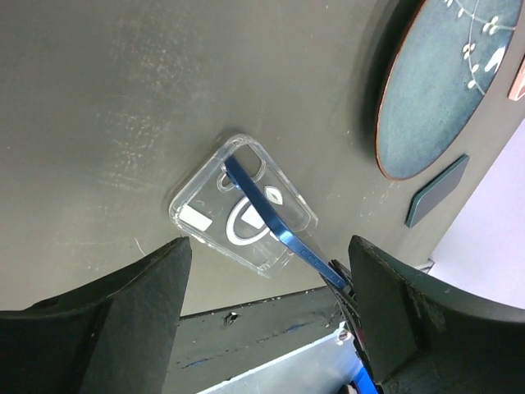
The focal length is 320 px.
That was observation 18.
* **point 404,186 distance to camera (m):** 0.42
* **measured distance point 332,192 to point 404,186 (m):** 0.16
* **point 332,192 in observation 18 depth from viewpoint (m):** 0.31
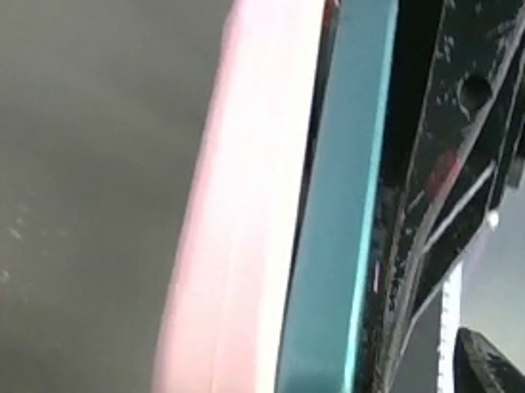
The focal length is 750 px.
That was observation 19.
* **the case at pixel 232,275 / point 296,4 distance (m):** 0.04
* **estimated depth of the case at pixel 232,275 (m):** 0.07
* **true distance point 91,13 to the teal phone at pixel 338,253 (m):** 0.35
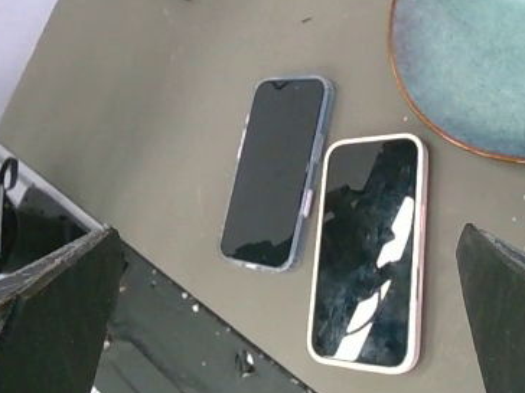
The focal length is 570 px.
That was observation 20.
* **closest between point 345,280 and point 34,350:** point 34,350
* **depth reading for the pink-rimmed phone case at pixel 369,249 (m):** 0.36
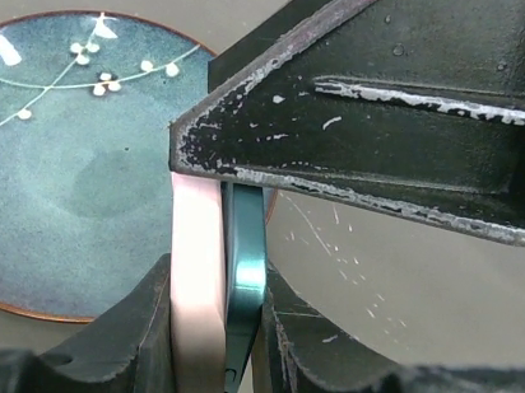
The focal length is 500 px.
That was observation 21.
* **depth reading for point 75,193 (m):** 0.27
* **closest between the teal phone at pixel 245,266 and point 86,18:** teal phone at pixel 245,266
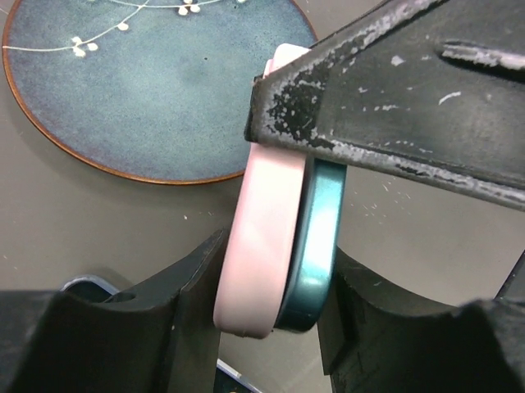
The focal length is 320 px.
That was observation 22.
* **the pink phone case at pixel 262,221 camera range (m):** 0.07
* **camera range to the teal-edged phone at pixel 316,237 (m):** 0.07
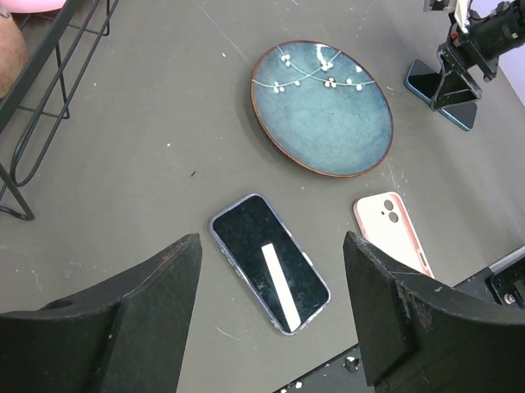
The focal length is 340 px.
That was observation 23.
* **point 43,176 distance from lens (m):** 0.33
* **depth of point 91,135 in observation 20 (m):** 0.61
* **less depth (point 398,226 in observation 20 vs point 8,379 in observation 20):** point 8,379 in observation 20
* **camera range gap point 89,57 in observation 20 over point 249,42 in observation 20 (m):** 0.15
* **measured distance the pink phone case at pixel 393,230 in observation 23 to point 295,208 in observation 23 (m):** 0.14
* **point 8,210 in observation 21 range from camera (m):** 0.25
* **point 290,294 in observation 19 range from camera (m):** 0.08
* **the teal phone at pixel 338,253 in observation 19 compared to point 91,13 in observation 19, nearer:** teal phone at pixel 338,253 in observation 19
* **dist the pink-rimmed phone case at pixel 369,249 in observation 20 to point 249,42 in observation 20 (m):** 0.23
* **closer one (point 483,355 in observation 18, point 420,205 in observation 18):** point 483,355 in observation 18
